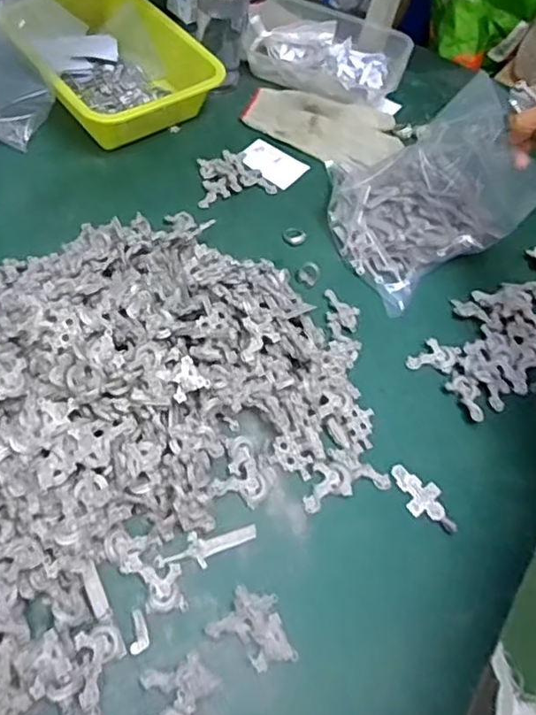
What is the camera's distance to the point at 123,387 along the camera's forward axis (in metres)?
0.47

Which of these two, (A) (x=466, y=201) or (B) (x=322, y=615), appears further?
(A) (x=466, y=201)

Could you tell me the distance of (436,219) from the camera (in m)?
0.63

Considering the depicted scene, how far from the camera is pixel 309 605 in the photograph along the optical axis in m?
0.49

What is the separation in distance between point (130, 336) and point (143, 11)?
495 mm

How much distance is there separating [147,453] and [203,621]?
0.12m

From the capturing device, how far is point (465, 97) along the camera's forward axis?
2.128 feet

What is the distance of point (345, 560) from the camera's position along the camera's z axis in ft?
1.66

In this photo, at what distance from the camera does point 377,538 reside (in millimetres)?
517

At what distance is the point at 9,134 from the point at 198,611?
1.732ft

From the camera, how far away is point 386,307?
62.6 centimetres

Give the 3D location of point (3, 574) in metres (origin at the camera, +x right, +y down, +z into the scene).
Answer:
(-0.175, 0.134, 0.429)

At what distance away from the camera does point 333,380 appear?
1.823 feet

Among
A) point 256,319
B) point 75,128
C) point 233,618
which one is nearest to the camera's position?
point 233,618

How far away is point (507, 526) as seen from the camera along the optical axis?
0.54 m

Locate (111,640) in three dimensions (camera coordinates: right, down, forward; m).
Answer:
(-0.106, 0.175, 0.449)

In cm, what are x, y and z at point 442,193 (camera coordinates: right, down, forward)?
(18.3, -17.9, 64.6)

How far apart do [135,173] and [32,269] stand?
0.568ft

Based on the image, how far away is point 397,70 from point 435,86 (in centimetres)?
7.7

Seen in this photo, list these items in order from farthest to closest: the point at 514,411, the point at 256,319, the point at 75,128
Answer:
the point at 75,128
the point at 514,411
the point at 256,319

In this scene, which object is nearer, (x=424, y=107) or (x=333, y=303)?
(x=333, y=303)

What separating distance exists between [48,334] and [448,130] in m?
0.49

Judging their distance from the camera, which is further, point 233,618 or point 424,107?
point 424,107
